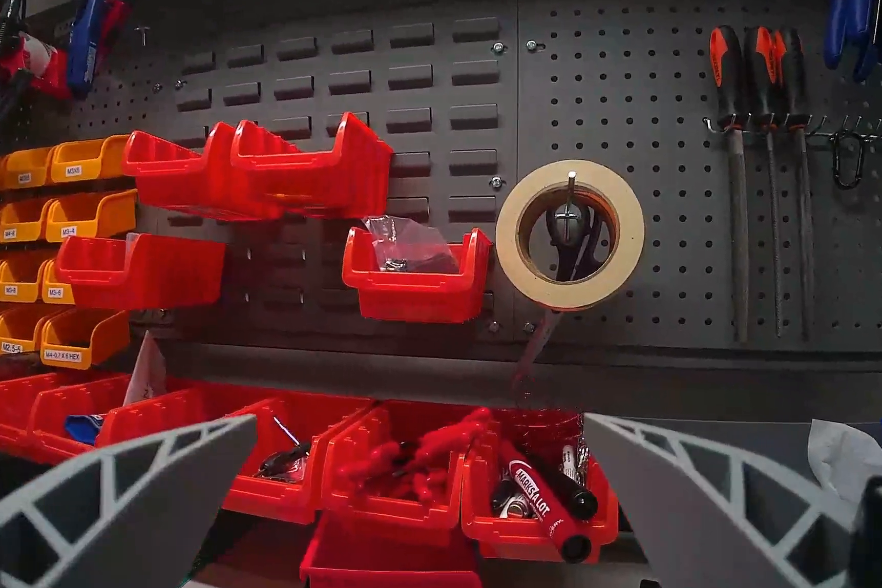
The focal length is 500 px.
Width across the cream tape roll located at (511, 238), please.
Around 11.5 cm
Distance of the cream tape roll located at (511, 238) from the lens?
Around 40.4 cm
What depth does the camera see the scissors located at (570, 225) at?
Around 45.0 cm
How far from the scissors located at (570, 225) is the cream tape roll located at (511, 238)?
Around 8.0 cm
